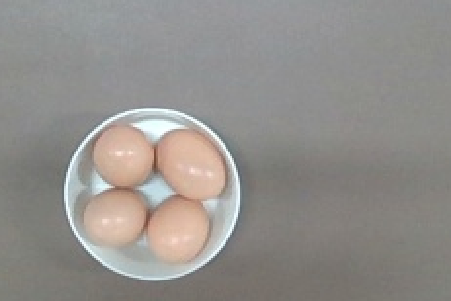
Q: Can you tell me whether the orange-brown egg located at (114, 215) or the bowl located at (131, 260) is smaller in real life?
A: the orange-brown egg
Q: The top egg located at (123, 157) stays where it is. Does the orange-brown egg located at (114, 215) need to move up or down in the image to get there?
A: up
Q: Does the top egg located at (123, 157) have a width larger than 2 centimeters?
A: yes
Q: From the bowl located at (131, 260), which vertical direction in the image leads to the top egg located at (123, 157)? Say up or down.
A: up
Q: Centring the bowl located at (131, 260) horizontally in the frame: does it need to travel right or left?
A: right
